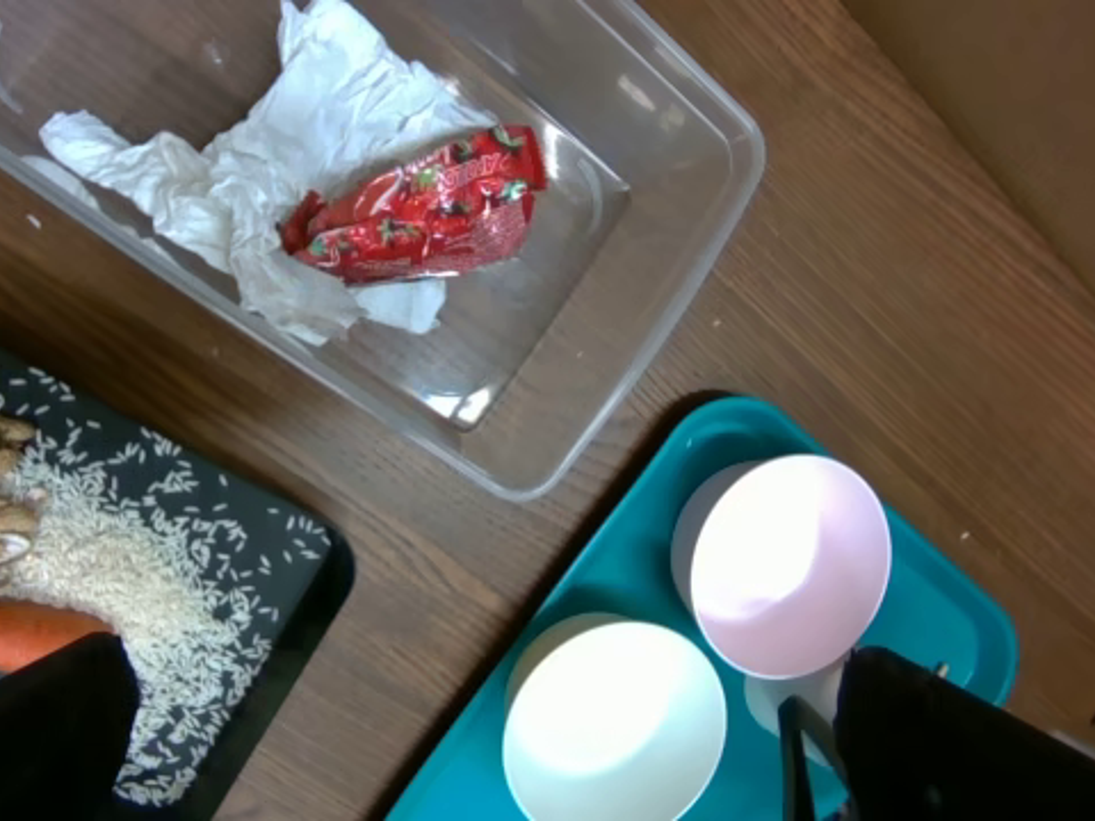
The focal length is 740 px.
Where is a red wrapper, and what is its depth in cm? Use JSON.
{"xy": [432, 220], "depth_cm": 31.0}
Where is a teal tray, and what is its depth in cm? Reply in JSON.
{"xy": [938, 623], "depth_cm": 47.2}
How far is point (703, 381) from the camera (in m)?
0.416
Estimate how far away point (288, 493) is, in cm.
36.8
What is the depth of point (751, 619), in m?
0.419
